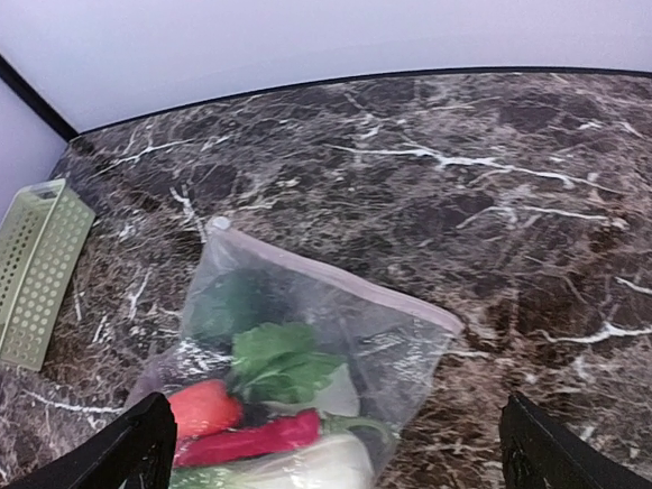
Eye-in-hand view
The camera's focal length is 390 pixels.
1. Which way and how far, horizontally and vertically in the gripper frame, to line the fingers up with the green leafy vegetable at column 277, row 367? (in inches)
left: 1.6 in, then down: 4.3 in
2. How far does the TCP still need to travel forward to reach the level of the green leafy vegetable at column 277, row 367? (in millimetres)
123 mm
